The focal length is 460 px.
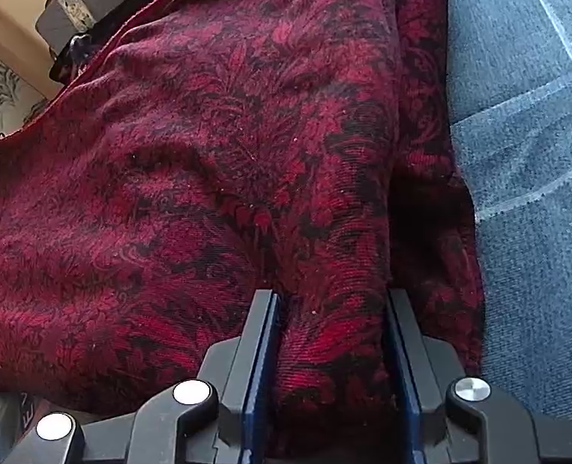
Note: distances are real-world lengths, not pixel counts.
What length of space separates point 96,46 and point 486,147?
119.2cm

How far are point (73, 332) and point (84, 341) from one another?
0.01 m

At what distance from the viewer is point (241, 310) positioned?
13.7cm

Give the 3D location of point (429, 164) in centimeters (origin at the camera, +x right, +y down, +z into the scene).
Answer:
(4.0, -1.8, 12.2)

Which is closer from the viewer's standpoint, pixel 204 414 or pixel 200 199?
pixel 204 414

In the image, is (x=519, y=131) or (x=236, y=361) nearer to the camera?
(x=236, y=361)

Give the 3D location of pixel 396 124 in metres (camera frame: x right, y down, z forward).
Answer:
(0.029, -0.028, 0.117)

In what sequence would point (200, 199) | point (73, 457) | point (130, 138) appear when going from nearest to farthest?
1. point (73, 457)
2. point (200, 199)
3. point (130, 138)

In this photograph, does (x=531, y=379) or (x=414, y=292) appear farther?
(x=414, y=292)

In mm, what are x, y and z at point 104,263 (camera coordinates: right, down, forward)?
(-72, 14, 173)

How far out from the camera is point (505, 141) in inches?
5.13

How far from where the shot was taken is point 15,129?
1906mm

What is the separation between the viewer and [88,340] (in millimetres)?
155

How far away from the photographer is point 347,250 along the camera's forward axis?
9.9cm

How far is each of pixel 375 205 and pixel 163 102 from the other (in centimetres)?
13.6

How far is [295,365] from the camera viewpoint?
0.307ft

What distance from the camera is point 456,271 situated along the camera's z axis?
11.5 cm

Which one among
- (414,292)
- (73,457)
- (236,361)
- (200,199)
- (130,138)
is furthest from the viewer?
(130,138)

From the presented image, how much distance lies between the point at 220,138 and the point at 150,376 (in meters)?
0.09

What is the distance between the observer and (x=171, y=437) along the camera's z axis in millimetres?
70

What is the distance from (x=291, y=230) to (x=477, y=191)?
59 mm

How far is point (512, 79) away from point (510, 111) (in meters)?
0.02

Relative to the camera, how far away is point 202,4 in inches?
8.66
